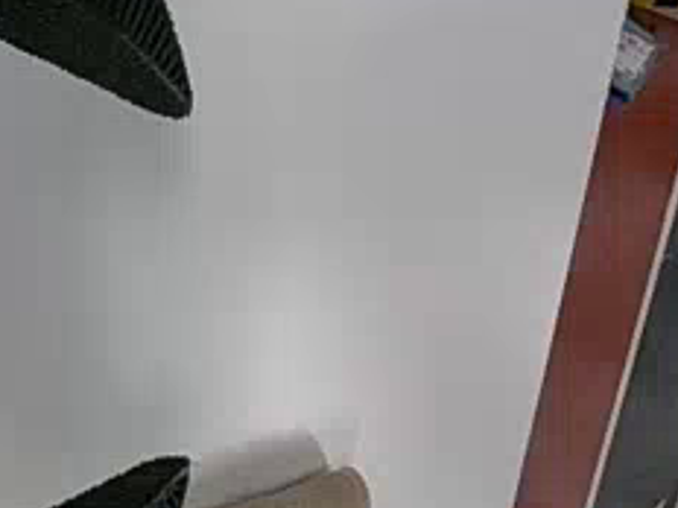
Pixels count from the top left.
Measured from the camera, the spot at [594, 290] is 246.7 cm away.
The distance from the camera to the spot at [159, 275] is 27.7 cm.
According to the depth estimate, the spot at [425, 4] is 32.4 cm from the camera.
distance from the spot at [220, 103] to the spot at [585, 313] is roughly 248.8 cm
